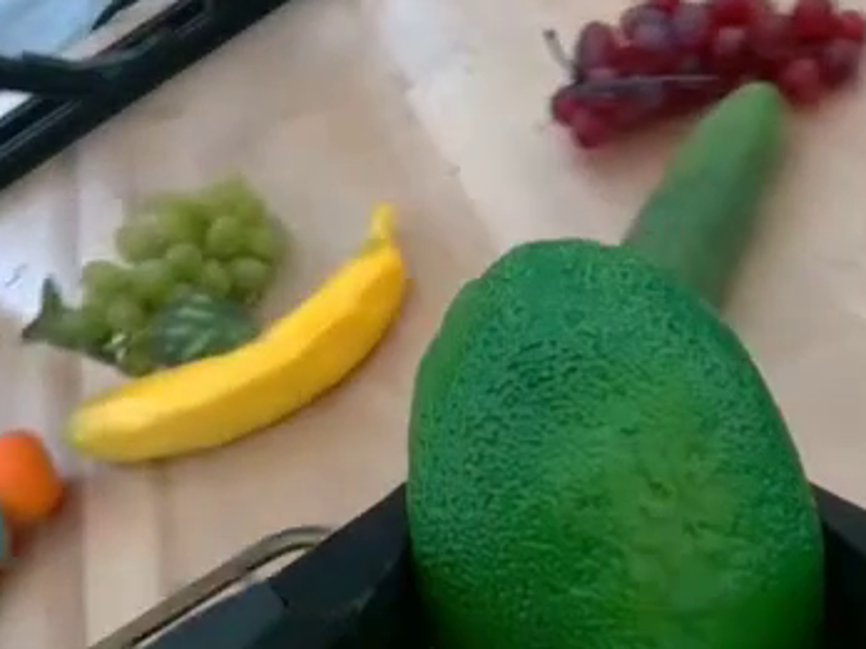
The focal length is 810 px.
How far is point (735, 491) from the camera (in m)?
0.079
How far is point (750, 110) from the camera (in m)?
0.308
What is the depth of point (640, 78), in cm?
34.4
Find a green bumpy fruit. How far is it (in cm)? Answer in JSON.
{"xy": [610, 530], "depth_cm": 7.6}
